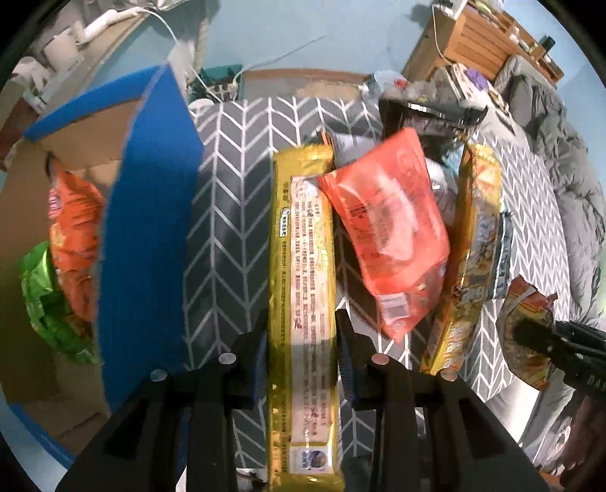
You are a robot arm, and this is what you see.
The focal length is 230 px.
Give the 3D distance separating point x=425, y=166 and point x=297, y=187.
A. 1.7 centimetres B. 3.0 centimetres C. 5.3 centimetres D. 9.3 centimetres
D
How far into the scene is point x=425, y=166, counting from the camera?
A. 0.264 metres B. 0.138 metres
B
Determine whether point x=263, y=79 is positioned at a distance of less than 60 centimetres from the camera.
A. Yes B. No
B
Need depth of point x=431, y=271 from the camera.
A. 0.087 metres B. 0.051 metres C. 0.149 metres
C
